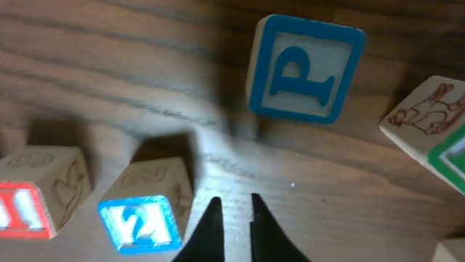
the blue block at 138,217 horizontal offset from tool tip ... left by 3.7 cm
